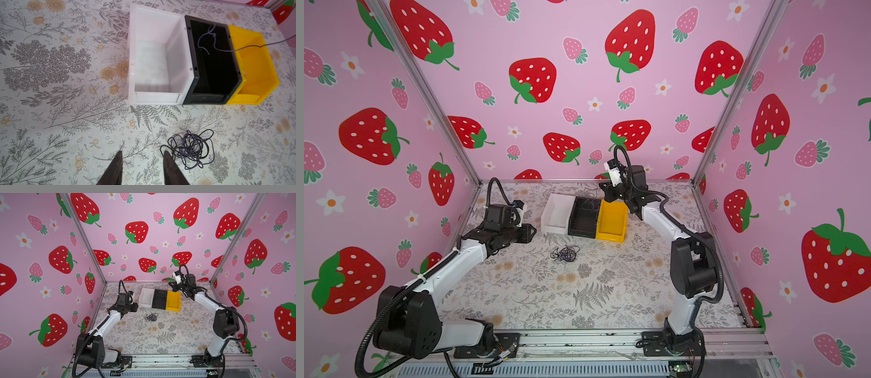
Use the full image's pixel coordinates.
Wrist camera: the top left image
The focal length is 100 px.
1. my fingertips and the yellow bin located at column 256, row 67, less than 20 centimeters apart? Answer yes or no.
no
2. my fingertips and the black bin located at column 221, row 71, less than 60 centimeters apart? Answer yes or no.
yes
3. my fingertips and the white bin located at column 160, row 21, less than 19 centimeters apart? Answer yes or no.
no
